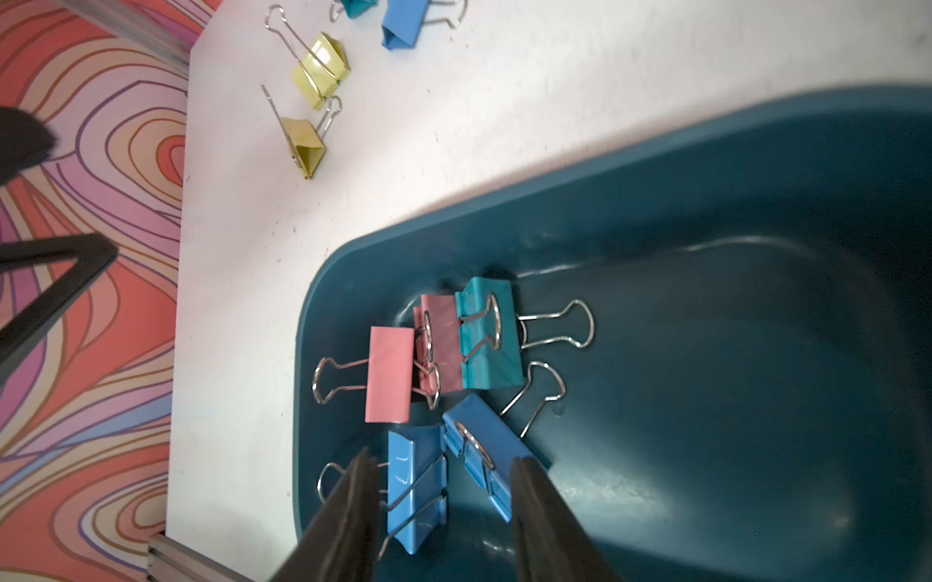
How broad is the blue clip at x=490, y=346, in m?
0.03 m
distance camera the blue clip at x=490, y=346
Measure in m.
0.16 m
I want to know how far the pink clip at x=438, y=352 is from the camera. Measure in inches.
7 in
